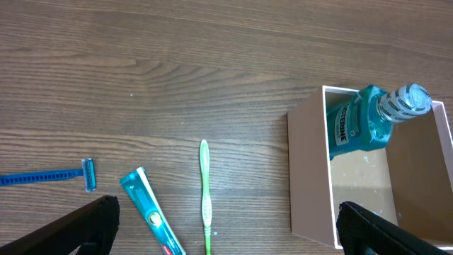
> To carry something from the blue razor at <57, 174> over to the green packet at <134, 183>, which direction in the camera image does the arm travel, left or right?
Right.
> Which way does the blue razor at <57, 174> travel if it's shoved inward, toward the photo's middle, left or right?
Right.
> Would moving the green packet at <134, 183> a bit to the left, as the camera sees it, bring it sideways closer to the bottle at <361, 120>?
No.
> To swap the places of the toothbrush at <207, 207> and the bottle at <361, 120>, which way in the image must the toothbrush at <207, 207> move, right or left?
Right.
